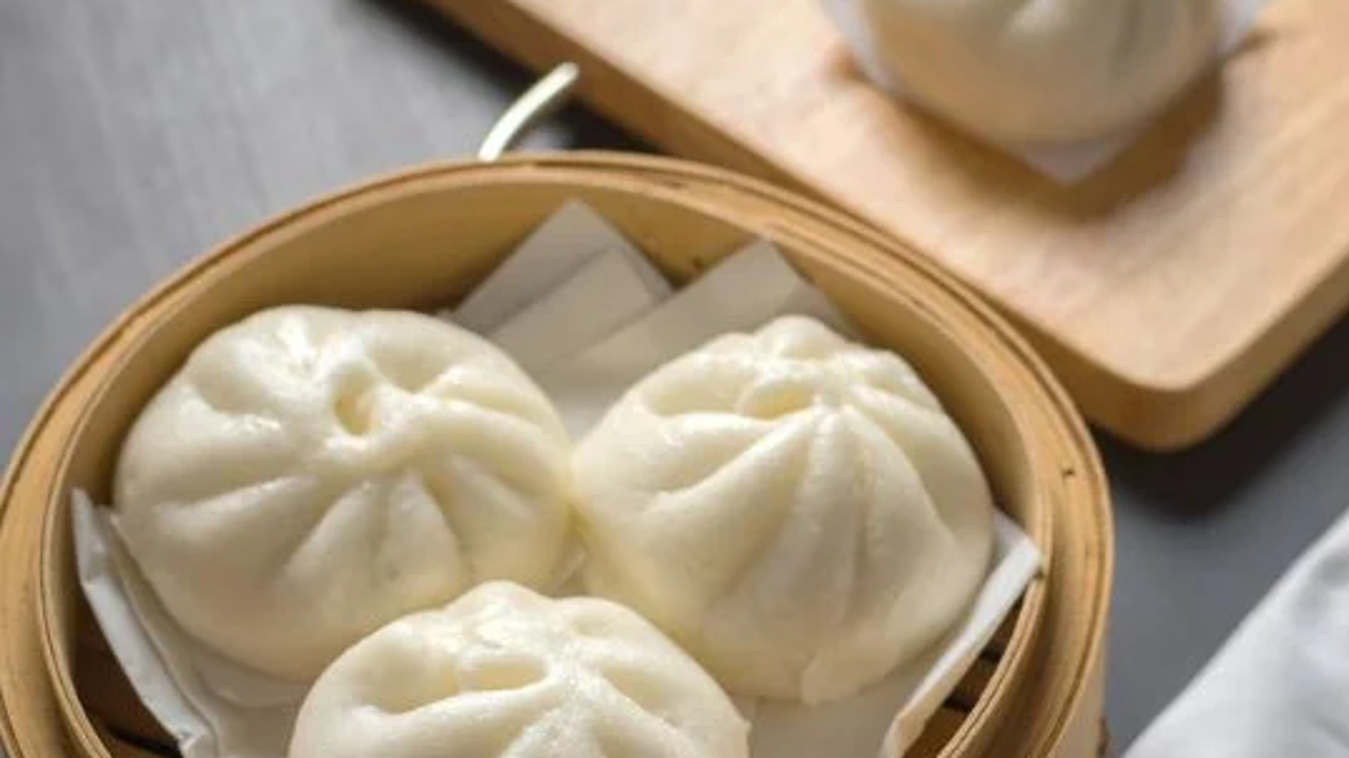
Please work out how wide the steamed bao bun located at (337, 483) is.
A. 84 mm B. 45 mm C. 24 mm
-> A
Estimate depth: the steamed bao bun located at (337, 483).
A. 916 mm B. 636 mm
-> B
